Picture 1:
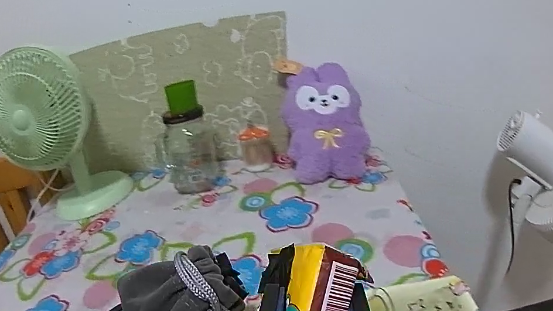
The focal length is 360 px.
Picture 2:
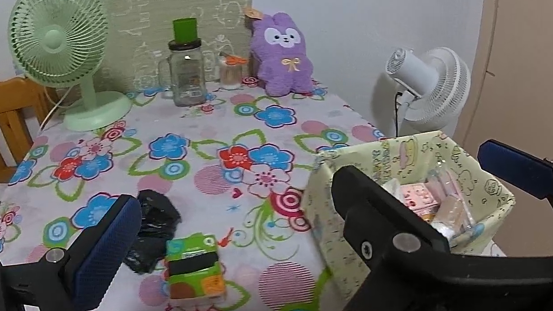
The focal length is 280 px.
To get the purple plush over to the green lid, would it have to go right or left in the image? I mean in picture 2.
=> Left.
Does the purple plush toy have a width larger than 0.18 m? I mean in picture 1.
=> No.
